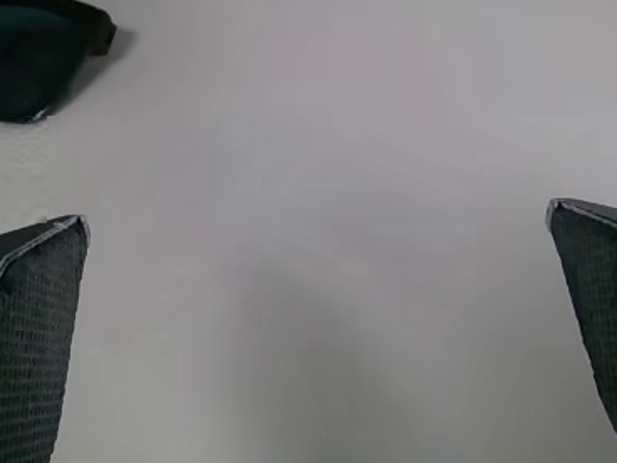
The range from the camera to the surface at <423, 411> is 6 in.
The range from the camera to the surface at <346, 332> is 7 in.
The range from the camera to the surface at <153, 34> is 10 in.
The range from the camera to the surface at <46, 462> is 3 in.
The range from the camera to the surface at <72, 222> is 4 in.
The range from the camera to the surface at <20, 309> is 3 in.
